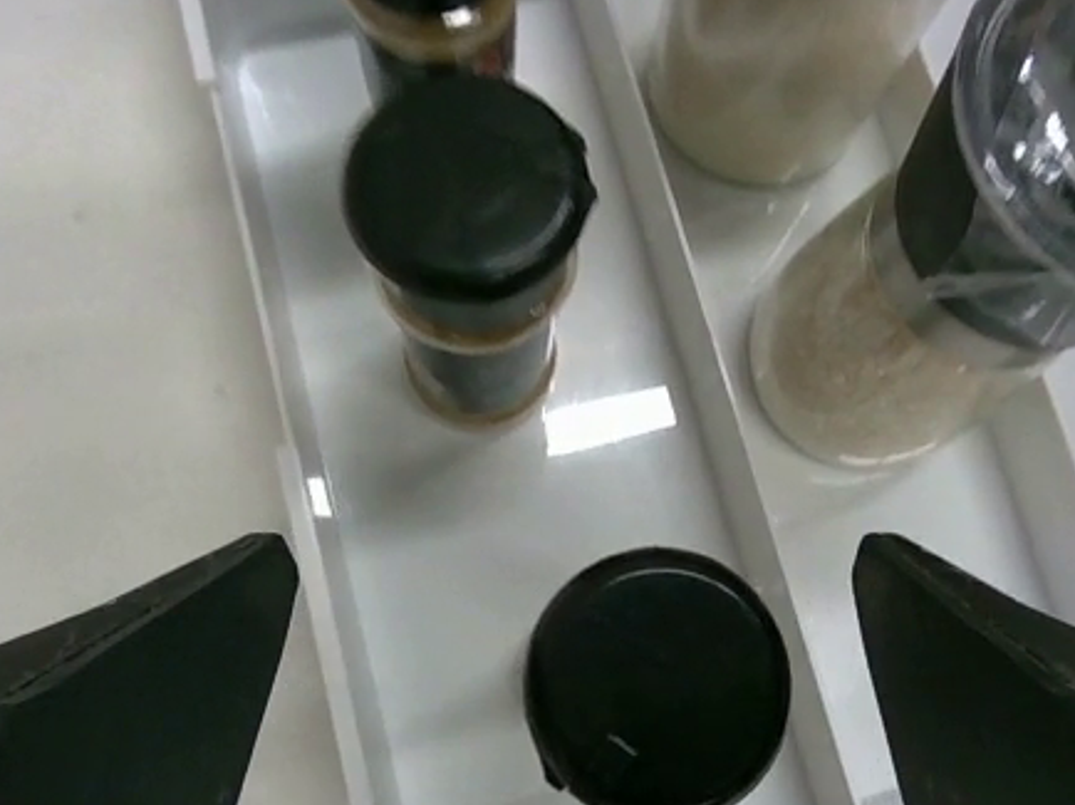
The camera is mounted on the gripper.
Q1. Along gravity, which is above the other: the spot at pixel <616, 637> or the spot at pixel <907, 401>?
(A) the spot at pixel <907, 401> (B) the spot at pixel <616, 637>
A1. B

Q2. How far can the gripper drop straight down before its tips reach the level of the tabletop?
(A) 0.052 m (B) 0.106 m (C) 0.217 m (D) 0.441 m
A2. B

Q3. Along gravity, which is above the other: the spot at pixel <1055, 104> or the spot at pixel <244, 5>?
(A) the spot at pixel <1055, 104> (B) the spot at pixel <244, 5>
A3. A

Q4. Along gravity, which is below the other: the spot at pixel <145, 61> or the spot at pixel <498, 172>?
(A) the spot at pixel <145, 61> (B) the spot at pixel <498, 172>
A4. A

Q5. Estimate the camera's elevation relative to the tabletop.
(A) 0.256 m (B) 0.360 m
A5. A

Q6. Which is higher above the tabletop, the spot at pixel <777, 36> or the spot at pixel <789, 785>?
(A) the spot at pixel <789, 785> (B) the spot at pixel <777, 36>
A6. B

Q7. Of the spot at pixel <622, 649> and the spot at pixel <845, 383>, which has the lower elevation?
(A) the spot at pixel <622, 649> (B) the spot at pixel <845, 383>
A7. B

